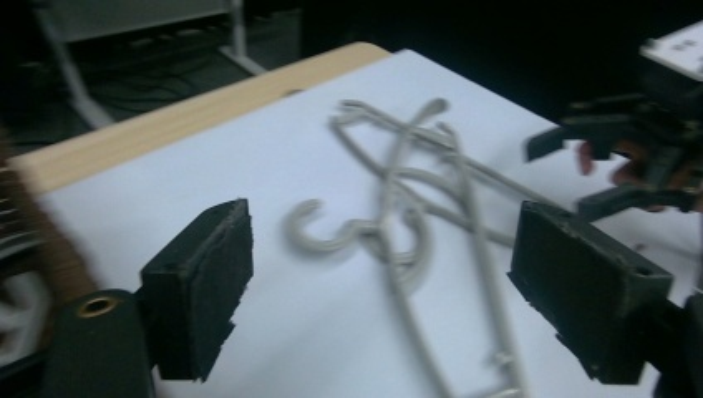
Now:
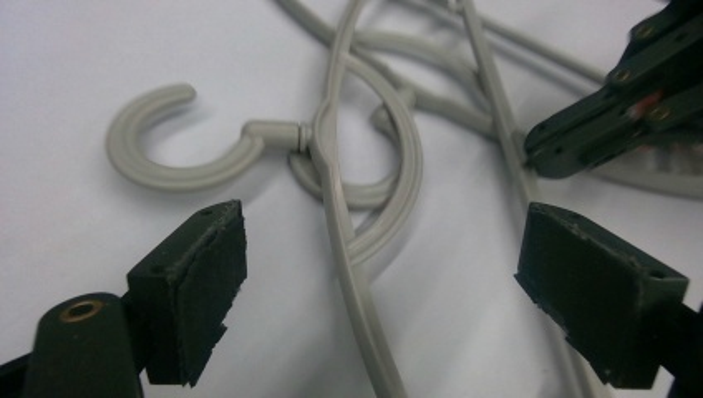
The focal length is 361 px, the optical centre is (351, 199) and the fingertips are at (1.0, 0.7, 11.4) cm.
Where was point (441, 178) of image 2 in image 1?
[442, 251]
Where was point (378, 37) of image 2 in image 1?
[407, 169]
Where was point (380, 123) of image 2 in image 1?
[409, 221]
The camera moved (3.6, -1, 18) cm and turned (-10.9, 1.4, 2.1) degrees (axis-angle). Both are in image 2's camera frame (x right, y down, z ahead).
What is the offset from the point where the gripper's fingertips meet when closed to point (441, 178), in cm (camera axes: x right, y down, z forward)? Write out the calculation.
In image 1: (442, 251)
Lens distortion: small
With the camera's turn undone = (442, 251) rotated by (10.9, -1.4, -2.1) degrees = (433, 179)
Shift in x = 433 - 441 = -8 px, too small to triangulate
Estimated depth ≈ 18.7 cm
Right of the camera = (x - centre x) × depth / focal length = (441 - 351) × 18.7 / 361 = 4.7 cm
Down from the camera = (y - centre y) × depth / focal length = (178 - 199) × 18.7 / 361 = -1.1 cm
From the fingertips = (right, down, depth) - fingertips = (4.7, -1.1, 18.7) - (1.0, 0.7, 11.4) = (3.7, -1.8, 7.3) cm
Between the fingers? no
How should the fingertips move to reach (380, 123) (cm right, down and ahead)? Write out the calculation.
In image 1: (409, 221)
Lens distortion: small
With the camera's turn undone = (409, 221) rotated by (10.9, -1.4, -2.1) degrees = (400, 150)
Shift in y = 150 - 123 = 27 px
Pixels from centre = 150 - 199 = -49 px
Depth = (focal length × move down - pixels from centre × move ahead) / shift = (361 × (-1) - (-49) × 18) / 27 = (-361 - (-882)) / 27 = 521 / 27 = 19.3 cm
Right of the camera = (x - centre x) × depth / focal length = (380 - 351) × 19.3 / 361 = 1.6 cm
Down from the camera = (y - centre y) × depth / focal length = (123 - 199) × 19.3 / 361 = -4.1 cm
From the fingertips = (right, down, depth) - fingertips = (1.6, -4.1, 19.3) - (1.0, 0.7, 11.4) = (0.6, -4.8, 7.9) cm
Between the fingers? no
